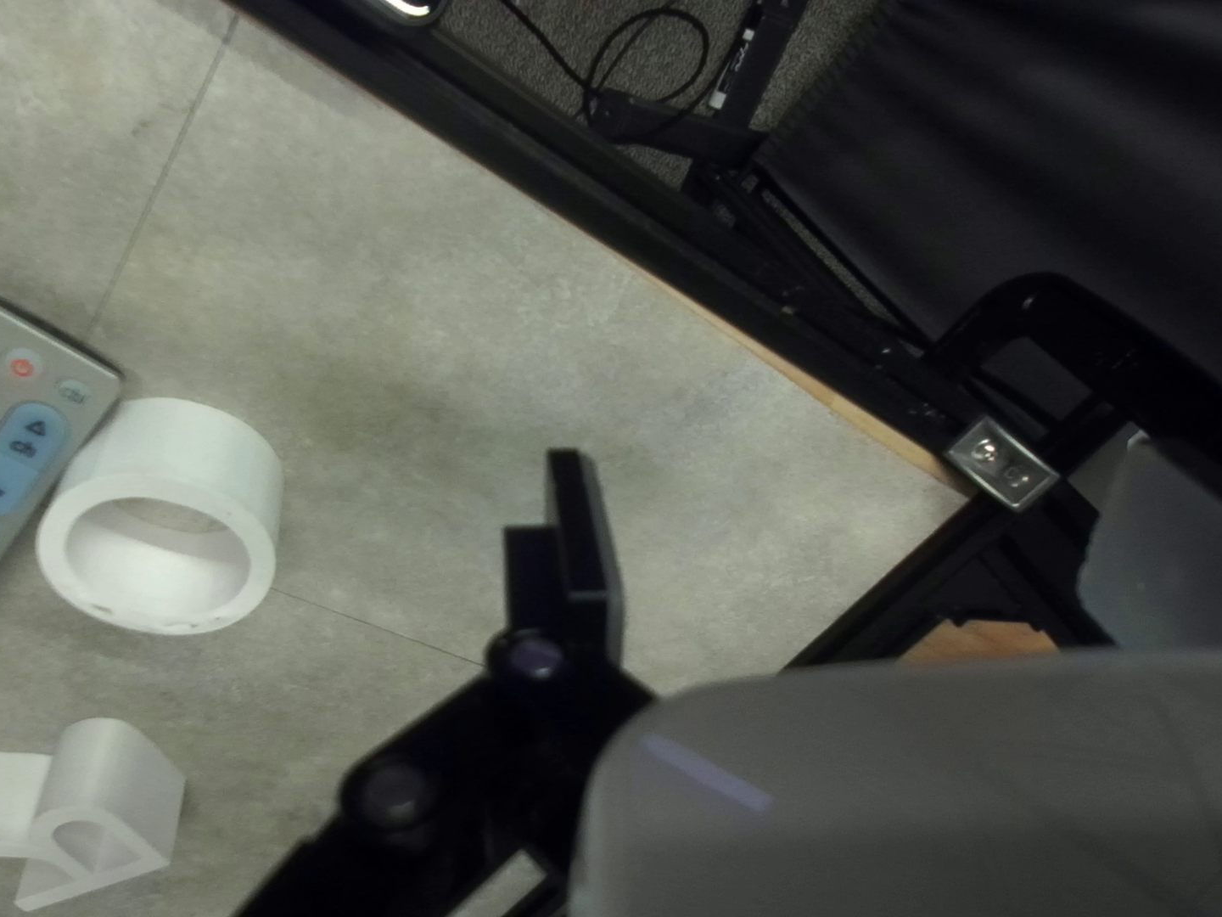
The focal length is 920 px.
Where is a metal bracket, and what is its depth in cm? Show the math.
Position in the image: (988, 450)
Opposite edges: (964, 433), (1039, 497)
Size in the image = sqrt((1039 - 964)^2 + (497 - 433)^2) = 99 px
Actual size ≈ 3.4 cm
Depth = focal length * actual size / size in the image = 920 * 3.4 / 99 = 31.6 cm
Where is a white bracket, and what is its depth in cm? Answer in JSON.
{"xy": [76, 810], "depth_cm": 32.5}
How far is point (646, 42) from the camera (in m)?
1.08
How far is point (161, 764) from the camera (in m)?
0.36
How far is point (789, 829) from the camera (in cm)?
6.9
